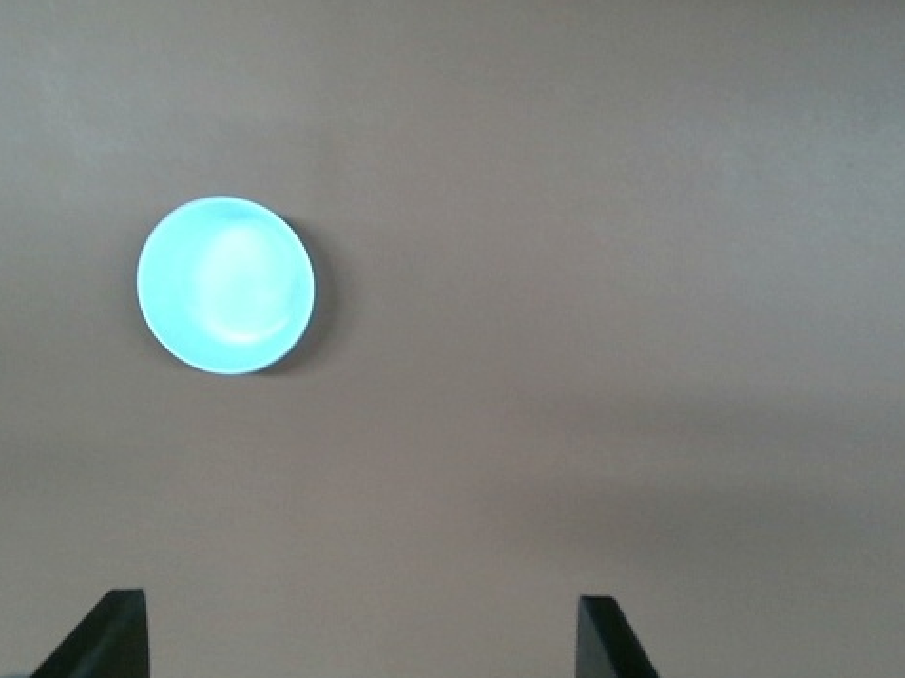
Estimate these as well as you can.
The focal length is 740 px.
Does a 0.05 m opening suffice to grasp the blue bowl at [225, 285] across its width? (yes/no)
no
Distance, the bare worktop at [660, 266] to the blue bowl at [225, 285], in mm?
~319 mm
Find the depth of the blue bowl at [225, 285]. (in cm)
Approximately 53.7 cm.
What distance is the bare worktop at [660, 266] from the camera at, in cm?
Around 54.0 cm.
